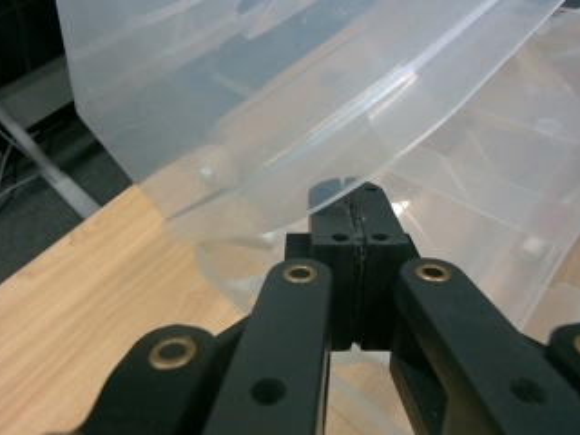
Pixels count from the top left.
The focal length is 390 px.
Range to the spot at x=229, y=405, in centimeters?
The depth is 5.0 centimeters.
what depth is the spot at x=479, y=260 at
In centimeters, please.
I'd say 29.5 centimeters.
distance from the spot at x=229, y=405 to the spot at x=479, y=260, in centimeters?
29.0 centimeters
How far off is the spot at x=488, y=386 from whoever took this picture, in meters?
0.049 meters or so.
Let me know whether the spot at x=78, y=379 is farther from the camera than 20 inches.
no
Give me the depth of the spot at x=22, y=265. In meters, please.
Approximately 1.351 meters.
